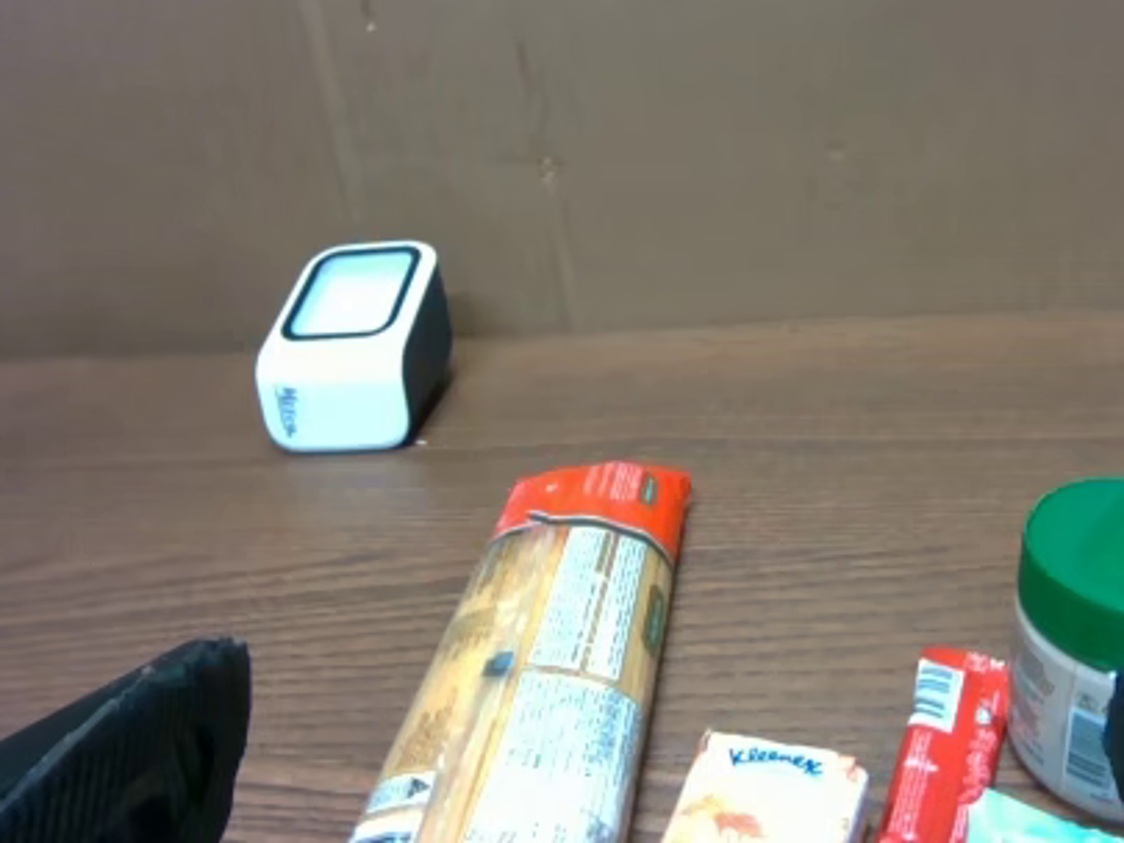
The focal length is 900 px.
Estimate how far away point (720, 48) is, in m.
0.56
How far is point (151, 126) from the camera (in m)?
0.63
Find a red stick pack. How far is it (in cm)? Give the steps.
Location: (947, 766)
Edge pixels: (901, 753), (995, 775)
Size in the image = sqrt((995 - 901)^2 + (775 - 753)^2) = 97 px
Actual size: about 2.9 cm
Depth = focal length * actual size / size in the image = 900 * 2.9 / 97 = 26.9 cm
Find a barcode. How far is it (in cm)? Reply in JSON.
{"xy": [942, 680], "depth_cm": 31.3}
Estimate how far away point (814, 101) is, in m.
0.57
